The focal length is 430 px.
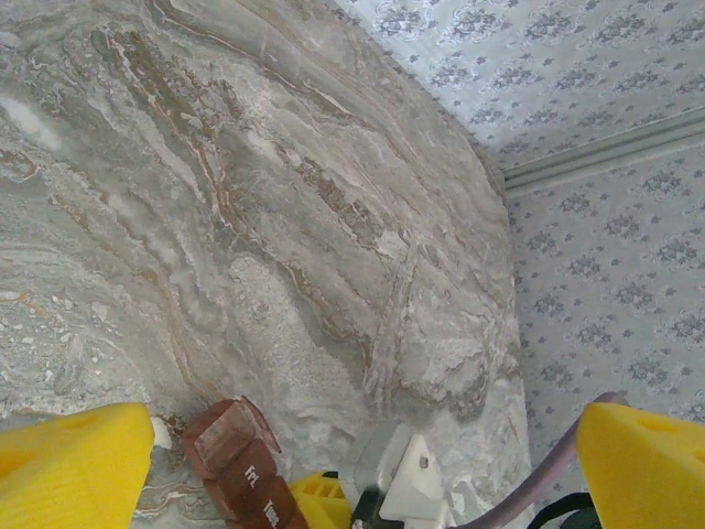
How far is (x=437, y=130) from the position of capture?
1.965 feet

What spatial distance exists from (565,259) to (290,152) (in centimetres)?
57.1

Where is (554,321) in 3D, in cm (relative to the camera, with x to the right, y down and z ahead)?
(33.6, 9.6, 73.5)

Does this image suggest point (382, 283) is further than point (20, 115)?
Yes

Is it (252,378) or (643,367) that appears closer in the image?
(252,378)

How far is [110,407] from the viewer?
8.4 centimetres

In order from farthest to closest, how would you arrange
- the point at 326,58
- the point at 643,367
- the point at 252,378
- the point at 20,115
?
the point at 643,367 → the point at 326,58 → the point at 252,378 → the point at 20,115

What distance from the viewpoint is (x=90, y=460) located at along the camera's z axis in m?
0.073

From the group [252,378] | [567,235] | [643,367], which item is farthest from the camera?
[567,235]

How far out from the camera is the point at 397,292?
17.85 inches

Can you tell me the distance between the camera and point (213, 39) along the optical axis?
0.324 metres

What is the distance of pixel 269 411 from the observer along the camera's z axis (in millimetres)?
305

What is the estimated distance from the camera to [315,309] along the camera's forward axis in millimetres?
358

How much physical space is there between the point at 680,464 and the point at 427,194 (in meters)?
0.495

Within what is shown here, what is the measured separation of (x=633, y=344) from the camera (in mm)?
654

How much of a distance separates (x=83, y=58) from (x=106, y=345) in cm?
16.6

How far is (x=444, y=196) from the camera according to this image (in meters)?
0.577

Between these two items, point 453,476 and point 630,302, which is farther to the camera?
point 630,302

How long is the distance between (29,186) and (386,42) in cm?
43.2

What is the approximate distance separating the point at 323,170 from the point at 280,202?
6.7 cm

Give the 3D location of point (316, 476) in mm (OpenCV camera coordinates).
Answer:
(-27, 140, 285)

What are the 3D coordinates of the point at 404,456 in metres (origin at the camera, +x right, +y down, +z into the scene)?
(0.022, 0.090, 0.203)

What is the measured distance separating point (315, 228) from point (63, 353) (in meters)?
0.209
